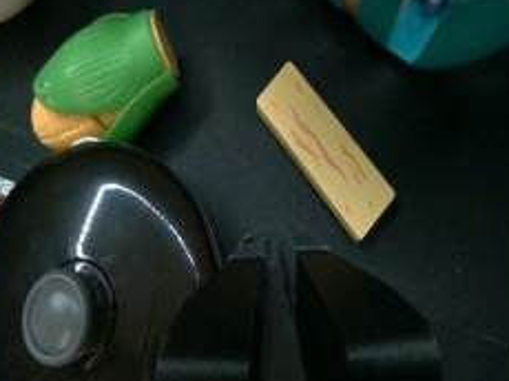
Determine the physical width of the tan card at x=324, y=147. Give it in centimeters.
~2.6 centimeters
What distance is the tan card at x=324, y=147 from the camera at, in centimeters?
~16.9 centimeters
